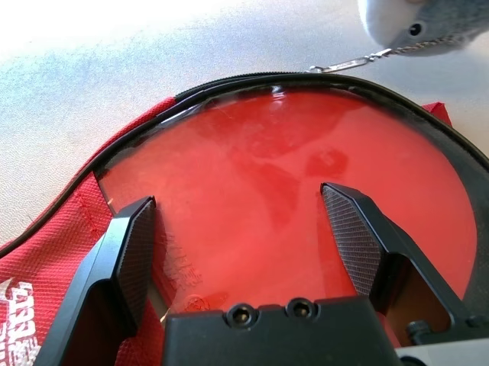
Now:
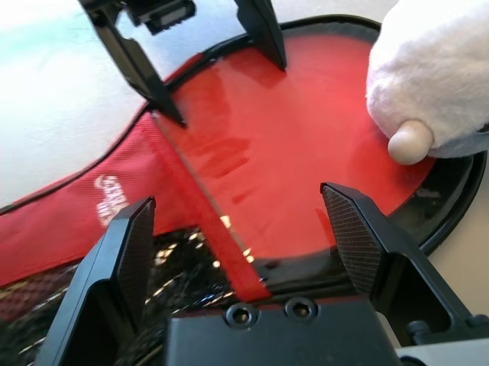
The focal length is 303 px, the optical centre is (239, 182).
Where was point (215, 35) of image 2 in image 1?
[193, 70]
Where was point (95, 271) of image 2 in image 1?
on the gripper
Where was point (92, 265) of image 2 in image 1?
on the gripper
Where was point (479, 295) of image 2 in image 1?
out of view
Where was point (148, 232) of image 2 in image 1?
on the gripper
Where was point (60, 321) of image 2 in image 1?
on the gripper
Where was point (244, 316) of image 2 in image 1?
on the gripper
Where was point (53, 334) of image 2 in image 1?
on the gripper
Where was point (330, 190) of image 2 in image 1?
on the gripper
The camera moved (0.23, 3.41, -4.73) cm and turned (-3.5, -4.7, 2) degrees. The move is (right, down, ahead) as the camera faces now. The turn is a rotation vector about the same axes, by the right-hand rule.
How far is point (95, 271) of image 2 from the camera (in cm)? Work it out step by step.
Same point in image 1: it moves with the camera, so can't triangulate
Depth by eye ≈ 8.3 cm
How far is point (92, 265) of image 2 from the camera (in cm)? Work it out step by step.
Same point in image 1: it moves with the camera, so can't triangulate
Depth by eye ≈ 8.5 cm
